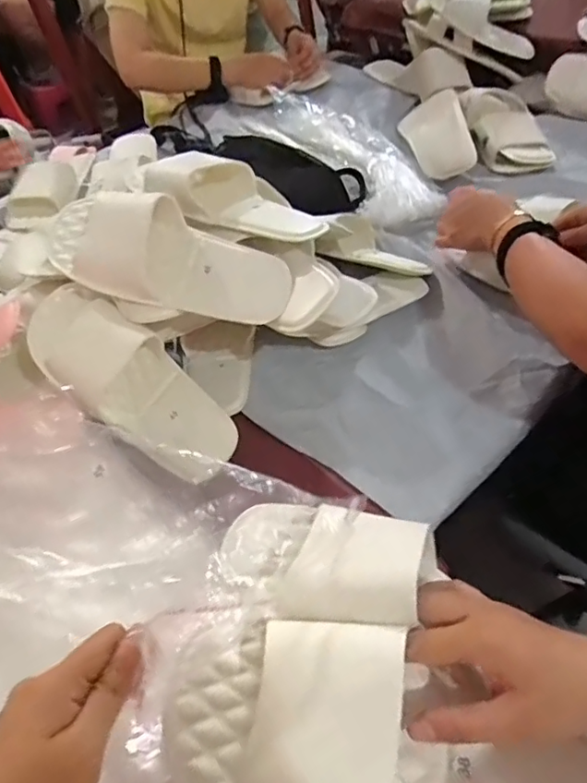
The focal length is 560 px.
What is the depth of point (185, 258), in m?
0.591
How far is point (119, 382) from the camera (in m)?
0.576
